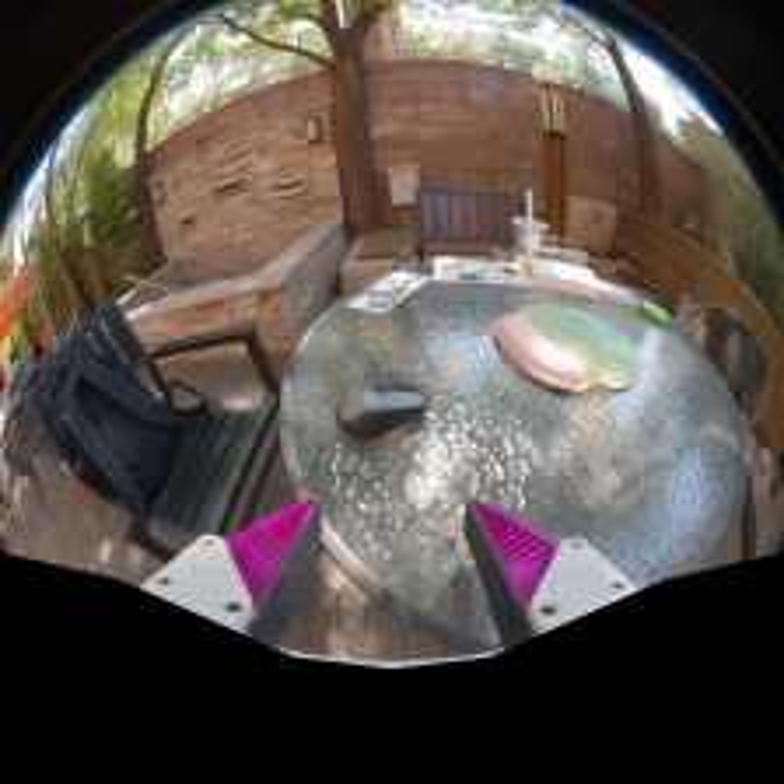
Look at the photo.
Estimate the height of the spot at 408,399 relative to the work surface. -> About 2.3 centimetres.
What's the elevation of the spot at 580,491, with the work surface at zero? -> About 0.0 centimetres.
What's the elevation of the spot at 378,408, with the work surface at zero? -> About 2.9 centimetres.
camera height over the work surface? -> About 23.8 centimetres.
